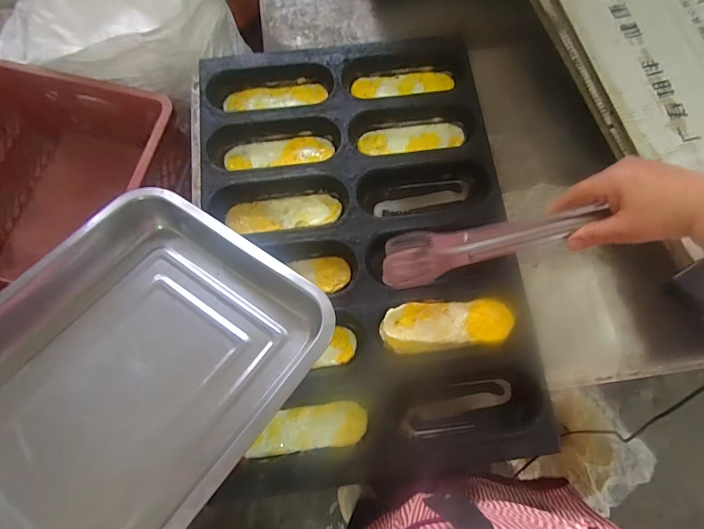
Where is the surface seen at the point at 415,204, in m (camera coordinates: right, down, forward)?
(0.096, -0.087, 0.587)

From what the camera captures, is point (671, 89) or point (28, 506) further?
point (671, 89)

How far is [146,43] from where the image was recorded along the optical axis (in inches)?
25.72

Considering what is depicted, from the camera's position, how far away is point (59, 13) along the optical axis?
736 millimetres

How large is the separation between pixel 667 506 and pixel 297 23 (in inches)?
66.09

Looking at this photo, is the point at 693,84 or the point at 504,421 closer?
the point at 504,421

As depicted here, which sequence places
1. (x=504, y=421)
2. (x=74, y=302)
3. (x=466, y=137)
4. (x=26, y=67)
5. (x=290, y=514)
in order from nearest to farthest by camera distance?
(x=74, y=302)
(x=504, y=421)
(x=466, y=137)
(x=26, y=67)
(x=290, y=514)

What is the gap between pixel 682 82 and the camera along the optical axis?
1.788 feet

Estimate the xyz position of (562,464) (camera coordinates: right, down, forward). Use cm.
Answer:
(51.0, 48.3, 91.6)

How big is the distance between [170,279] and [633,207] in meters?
0.433

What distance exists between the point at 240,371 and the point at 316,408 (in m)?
0.162

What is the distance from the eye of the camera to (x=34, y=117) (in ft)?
2.605

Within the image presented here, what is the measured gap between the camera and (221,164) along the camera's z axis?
0.603 m

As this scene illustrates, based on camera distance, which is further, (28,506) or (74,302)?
(74,302)

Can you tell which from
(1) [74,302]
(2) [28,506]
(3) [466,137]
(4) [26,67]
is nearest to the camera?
(2) [28,506]

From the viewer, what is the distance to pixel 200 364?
0.371m

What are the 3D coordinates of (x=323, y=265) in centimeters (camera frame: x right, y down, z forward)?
(-3.6, 0.3, 54.5)

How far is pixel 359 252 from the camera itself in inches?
20.39

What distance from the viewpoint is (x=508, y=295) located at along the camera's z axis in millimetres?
494

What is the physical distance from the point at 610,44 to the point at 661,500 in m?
1.391

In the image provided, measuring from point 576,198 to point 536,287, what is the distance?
0.202 m

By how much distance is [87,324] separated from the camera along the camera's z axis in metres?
0.401

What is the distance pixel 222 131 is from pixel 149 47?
204 millimetres
